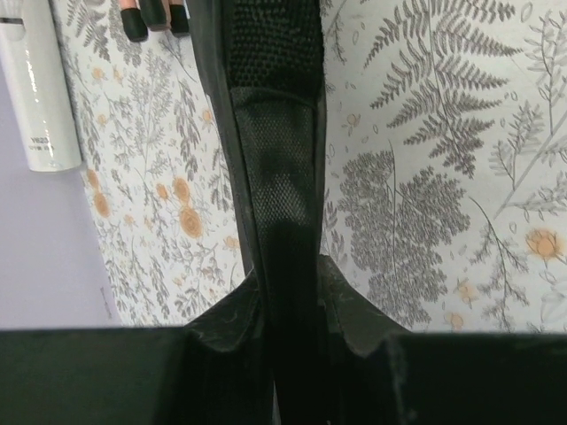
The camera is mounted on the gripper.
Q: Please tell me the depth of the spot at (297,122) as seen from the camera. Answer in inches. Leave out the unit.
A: 3.1
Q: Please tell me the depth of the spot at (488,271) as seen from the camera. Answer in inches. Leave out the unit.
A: 10.6
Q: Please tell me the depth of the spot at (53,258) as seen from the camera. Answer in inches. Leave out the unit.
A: 24.0
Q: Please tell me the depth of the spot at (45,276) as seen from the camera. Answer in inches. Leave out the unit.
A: 23.8
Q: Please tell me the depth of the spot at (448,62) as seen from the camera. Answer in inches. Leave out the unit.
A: 9.6
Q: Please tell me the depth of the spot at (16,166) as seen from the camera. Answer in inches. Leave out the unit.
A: 21.7
